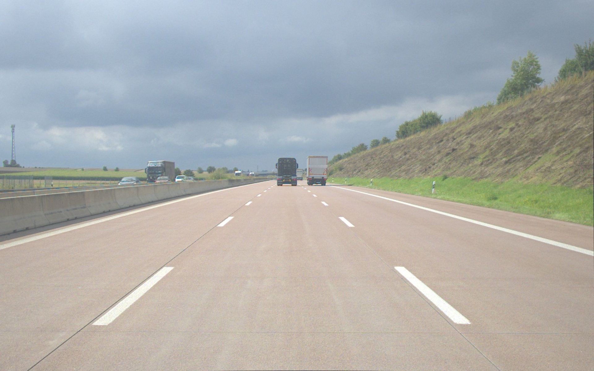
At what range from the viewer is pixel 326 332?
32.6 ft

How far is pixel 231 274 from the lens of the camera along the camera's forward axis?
50.2 ft

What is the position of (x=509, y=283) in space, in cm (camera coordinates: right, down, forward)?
(289, 135, 1425)

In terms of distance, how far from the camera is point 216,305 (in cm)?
1190

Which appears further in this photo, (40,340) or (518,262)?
(518,262)

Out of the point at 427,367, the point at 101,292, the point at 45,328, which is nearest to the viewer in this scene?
the point at 427,367

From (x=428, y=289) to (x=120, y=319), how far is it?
448cm

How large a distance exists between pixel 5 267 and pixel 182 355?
26.8ft

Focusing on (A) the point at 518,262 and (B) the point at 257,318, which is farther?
(A) the point at 518,262

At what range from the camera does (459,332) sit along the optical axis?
10044mm

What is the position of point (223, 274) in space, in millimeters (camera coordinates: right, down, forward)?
(-1021, 1324, 15219)

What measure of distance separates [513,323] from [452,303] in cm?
157

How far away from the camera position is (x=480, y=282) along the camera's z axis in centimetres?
1448

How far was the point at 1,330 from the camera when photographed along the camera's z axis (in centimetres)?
991

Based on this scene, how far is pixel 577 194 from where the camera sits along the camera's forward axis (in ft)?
157

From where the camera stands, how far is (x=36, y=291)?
13083 mm

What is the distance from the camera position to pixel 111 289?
13343 mm

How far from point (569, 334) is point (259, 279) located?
5.56m

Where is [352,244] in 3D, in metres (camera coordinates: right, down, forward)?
(1.16, 1.26, 21.46)

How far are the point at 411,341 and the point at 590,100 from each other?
7393 cm

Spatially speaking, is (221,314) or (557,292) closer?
(221,314)

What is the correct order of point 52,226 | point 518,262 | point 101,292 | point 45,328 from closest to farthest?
point 45,328 < point 101,292 < point 518,262 < point 52,226

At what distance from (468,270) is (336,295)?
3.98m
